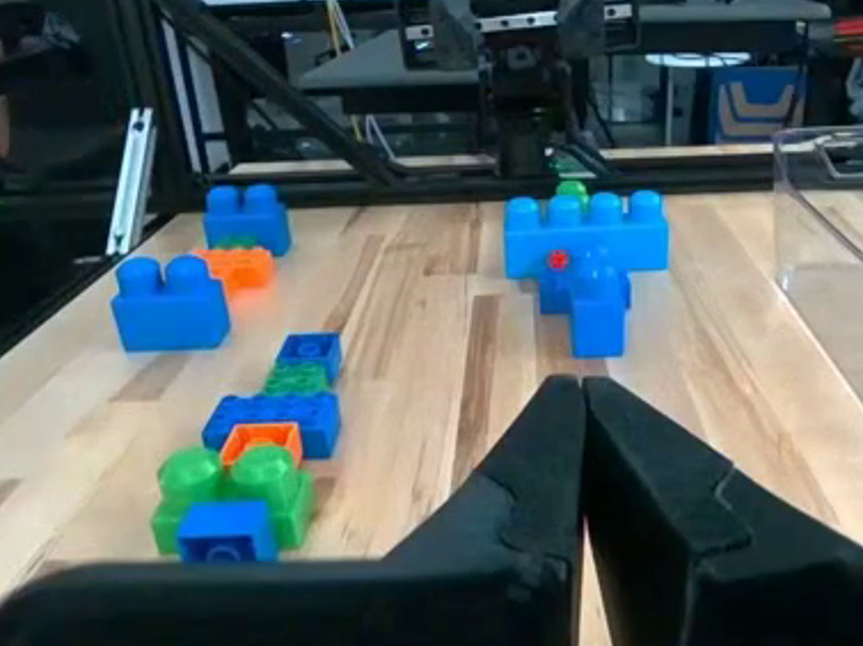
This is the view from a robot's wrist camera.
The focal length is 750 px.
[request] gripper pushed 93 millimeters where it points... still short of the green block at [291, 518]?
A: Yes
B: No
[reply] A: Yes
[request] From what the wrist cam shows, up or down to be dead-on the green block at [291, 518]?
A: down
B: up
[reply] A: down
[request] Is it a move to the right to line the TCP up with the small blue block at [170, 312]?
A: Yes
B: No
[reply] B: No
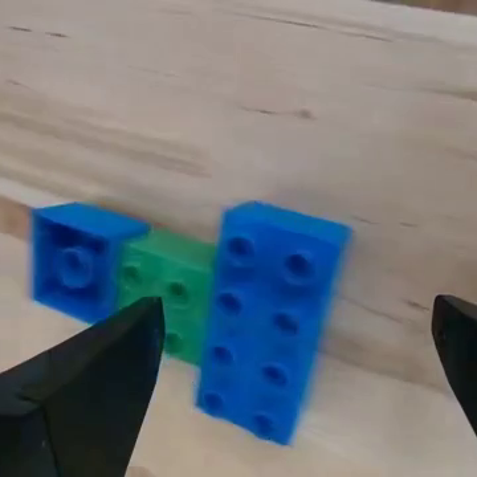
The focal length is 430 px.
[request] gripper pushed 47 millimeters where it points... still short of the green cube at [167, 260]?
A: Yes
B: No
[reply] B: No
[request] From what the wrist cam shows, up or down to be dead-on the small blue block at [282, 245]?
A: down
B: up
[reply] B: up
[request] Is it a move to the right to line the TCP up with the green cube?
A: Yes
B: No
[reply] B: No
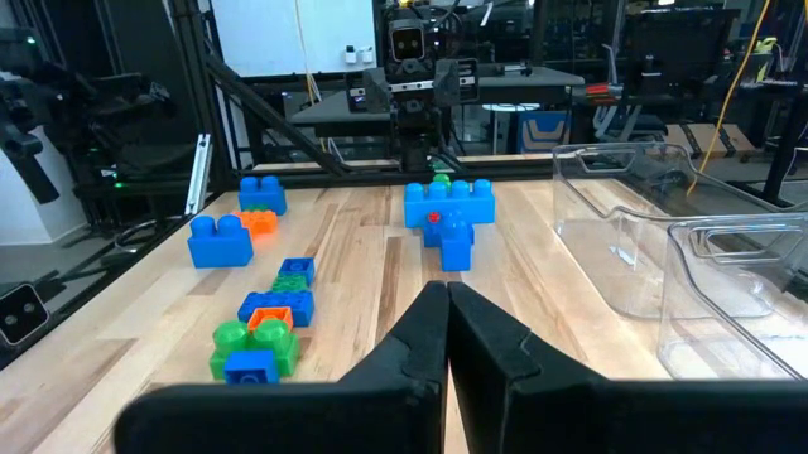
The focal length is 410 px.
[request] gripper pushed 700 millimeters where it points... still short of the small blue block at [220, 246]?
A: No
B: Yes
[reply] A: No
[request] From what the wrist cam shows, up or down to be dead-on the green block at [231, 334]?
A: down
B: up
[reply] A: down
[request] Is it a move to the right to line the TCP up with the small blue block at [220, 246]?
A: Yes
B: No
[reply] B: No
